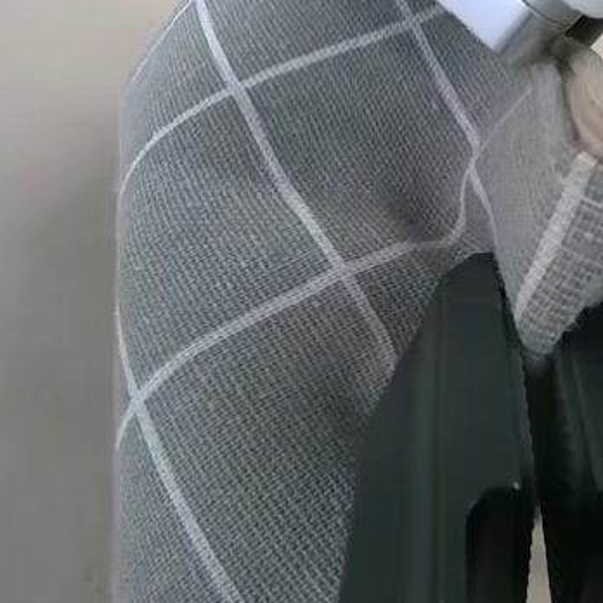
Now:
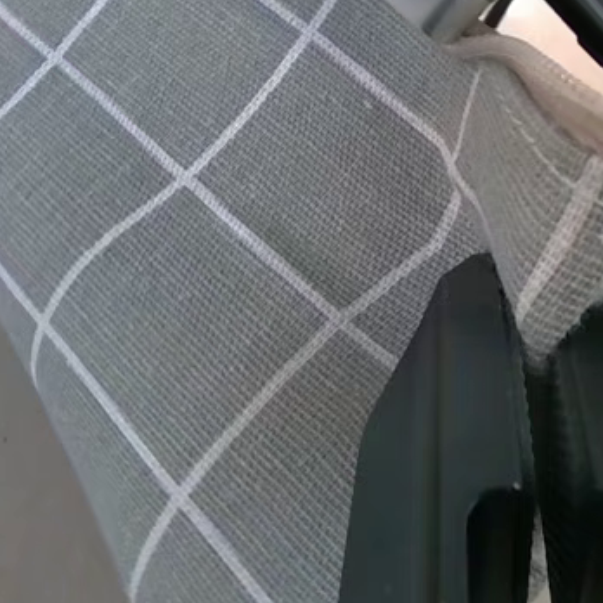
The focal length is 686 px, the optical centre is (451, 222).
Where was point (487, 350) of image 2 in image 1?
on the gripper
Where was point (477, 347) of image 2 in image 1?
on the gripper
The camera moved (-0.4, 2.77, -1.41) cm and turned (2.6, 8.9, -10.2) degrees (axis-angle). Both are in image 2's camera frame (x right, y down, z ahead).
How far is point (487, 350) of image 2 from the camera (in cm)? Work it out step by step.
In image 1: it moves with the camera, so can't triangulate
Depth ≈ 6.7 cm
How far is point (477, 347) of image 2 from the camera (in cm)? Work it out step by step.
In image 1: it moves with the camera, so can't triangulate
Depth ≈ 6.7 cm
